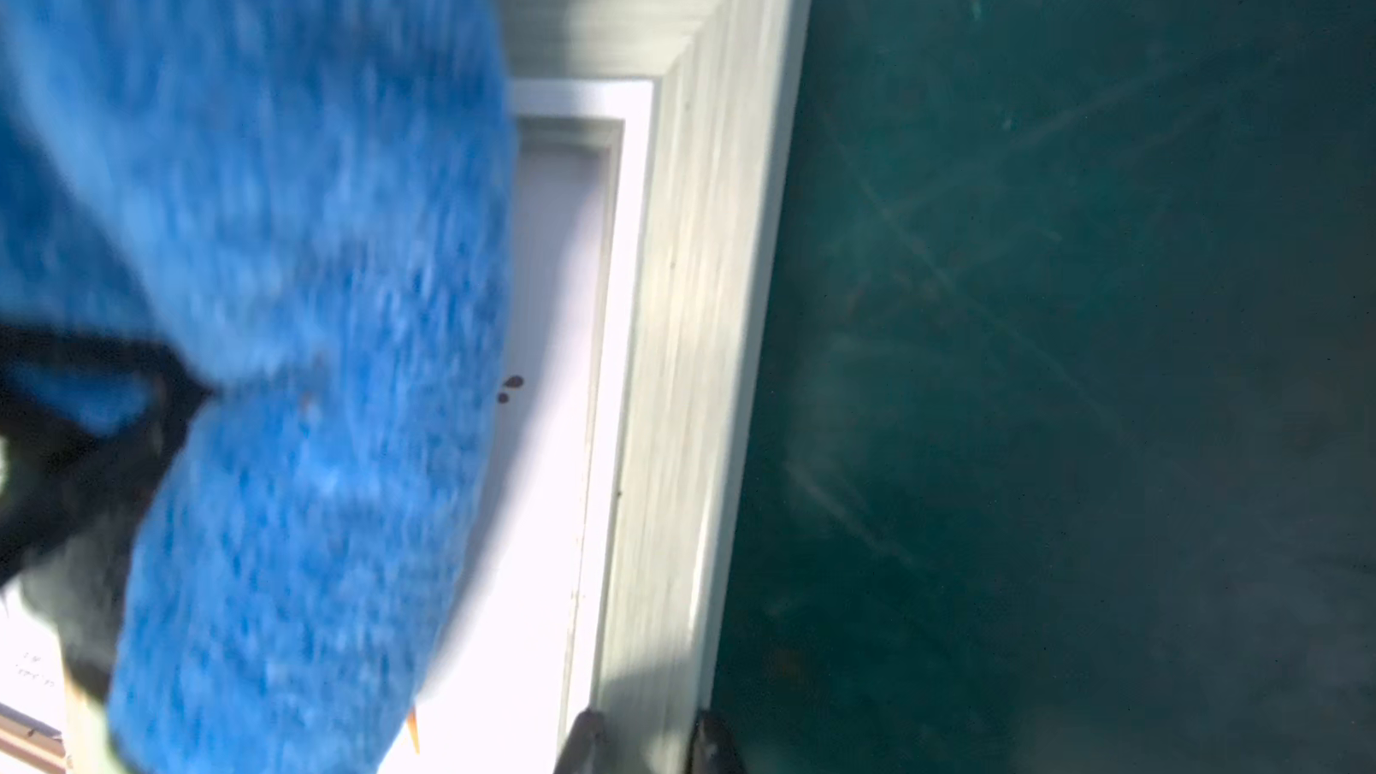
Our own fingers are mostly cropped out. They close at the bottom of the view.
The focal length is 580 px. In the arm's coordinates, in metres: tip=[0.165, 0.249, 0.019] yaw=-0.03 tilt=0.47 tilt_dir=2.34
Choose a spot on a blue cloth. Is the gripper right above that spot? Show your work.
Blue cloth: at (250, 296)
Going straight down, the gripper lands at: (625, 764)
Gap right in the picture ≈ -0.031 m
Gap up in the picture ≈ 0.068 m
Picture right, in the arm's axes = (cos(yaw), sin(yaw)) = (cos(-0.03), sin(-0.03)) = (1.000, -0.030)
Picture up, in the arm's axes = (-sin(yaw), cos(yaw)) = (0.030, 1.000)
Move = gap right · picture right + gap up · picture up = -0.031 · (1.000, -0.030) + 0.068 · (0.030, 1.000) = (-0.029, 0.069) m
Goal = tip + move = (0.165, 0.249) + (-0.029, 0.069) = (0.136, 0.318) m
Distance to move = √((-0.029)² + 0.069²) = 0.075 m
Lined up (within 0.02 m)? 0.075 ≥ 0.02, so no
